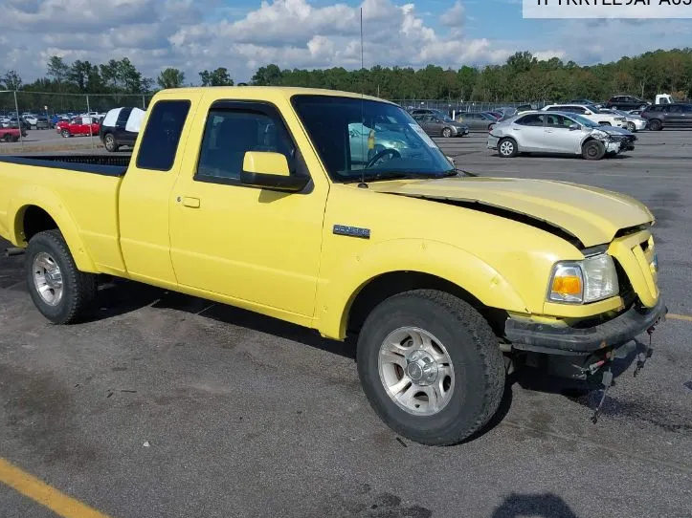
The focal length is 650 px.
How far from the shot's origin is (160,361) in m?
4.93

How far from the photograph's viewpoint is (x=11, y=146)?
96.7ft

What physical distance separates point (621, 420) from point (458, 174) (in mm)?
2019

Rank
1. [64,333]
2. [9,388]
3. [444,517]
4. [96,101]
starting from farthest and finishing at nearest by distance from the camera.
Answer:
1. [96,101]
2. [64,333]
3. [9,388]
4. [444,517]

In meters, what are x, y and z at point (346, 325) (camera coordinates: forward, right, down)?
(4.06, 0.01, 0.41)

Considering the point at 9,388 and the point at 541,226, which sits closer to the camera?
the point at 541,226

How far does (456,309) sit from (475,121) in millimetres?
41070

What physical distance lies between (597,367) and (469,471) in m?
0.85

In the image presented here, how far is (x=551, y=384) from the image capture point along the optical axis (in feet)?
14.8

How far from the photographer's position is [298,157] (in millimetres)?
4090

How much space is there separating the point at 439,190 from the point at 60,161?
165 inches

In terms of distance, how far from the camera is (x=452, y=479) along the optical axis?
3.34 metres

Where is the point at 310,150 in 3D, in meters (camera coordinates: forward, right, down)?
(4.06, -0.22, -0.67)

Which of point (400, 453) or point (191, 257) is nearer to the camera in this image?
point (400, 453)

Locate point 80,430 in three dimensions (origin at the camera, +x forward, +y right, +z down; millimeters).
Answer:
(3866, -1579, 1024)

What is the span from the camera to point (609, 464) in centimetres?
348

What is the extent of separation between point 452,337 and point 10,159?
4.85 metres

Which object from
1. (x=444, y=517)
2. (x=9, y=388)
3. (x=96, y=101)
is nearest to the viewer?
(x=444, y=517)

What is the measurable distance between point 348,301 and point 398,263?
464 millimetres

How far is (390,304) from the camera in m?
3.69

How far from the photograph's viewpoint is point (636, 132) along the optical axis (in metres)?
38.9

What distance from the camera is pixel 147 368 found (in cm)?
480
